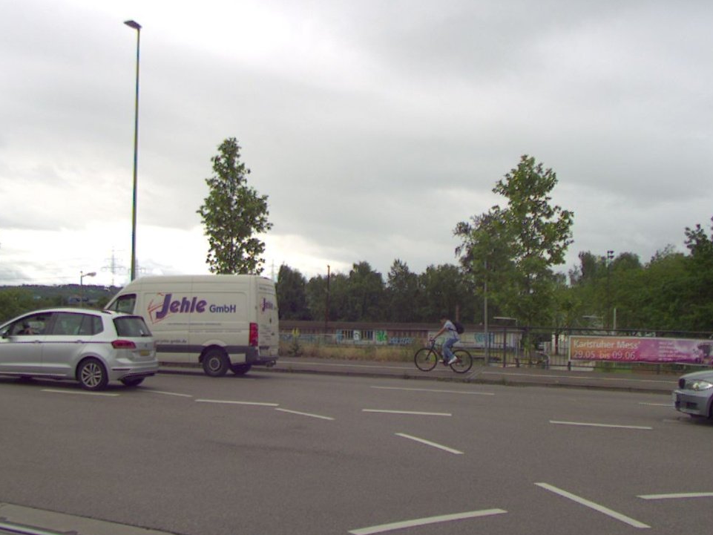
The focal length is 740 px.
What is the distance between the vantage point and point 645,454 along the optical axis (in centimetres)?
889

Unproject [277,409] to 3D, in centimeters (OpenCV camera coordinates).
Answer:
(-128, 219, 1160)

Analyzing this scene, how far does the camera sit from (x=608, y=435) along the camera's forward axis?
10413 millimetres

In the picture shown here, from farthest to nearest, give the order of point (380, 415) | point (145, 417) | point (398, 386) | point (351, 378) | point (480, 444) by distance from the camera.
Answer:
point (351, 378)
point (398, 386)
point (380, 415)
point (145, 417)
point (480, 444)

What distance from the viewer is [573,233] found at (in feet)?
81.8

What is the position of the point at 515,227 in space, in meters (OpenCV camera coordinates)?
(5.02, -1.19, 24.61)

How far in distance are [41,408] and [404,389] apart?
853 centimetres

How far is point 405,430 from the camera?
995cm

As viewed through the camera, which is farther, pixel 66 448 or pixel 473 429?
pixel 473 429

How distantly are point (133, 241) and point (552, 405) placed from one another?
18.7 metres

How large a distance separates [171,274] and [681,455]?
45.1 feet

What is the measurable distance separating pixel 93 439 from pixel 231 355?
491 inches

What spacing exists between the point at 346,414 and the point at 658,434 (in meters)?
4.42

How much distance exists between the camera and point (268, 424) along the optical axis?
32.5 ft

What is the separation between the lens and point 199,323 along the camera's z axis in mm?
18893

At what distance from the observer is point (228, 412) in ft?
35.9

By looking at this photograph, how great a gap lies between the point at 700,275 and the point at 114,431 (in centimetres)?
4742

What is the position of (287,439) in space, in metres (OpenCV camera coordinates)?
(-0.83, 1.97, 8.59)

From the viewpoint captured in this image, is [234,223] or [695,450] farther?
[234,223]

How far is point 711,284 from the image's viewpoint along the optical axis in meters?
49.1

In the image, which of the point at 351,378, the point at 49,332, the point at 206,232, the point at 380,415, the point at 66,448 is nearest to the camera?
the point at 66,448

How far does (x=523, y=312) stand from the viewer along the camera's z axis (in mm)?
25440

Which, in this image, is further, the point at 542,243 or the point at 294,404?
the point at 542,243
